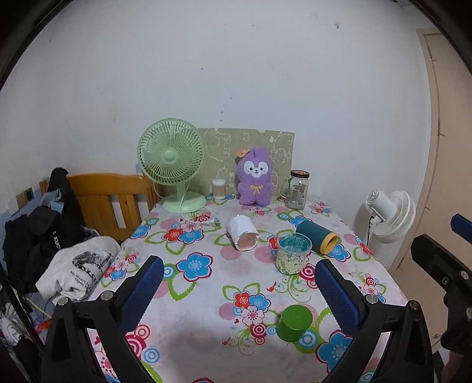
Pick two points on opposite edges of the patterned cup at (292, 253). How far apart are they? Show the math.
Physical size ≈ 6.7 cm
Edges: (276, 252), (308, 255)
Apparent size = √((308 − 276)² + (255 − 252)²) = 32 px
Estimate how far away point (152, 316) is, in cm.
25.8
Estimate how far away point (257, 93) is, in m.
0.626
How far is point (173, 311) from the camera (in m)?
0.276
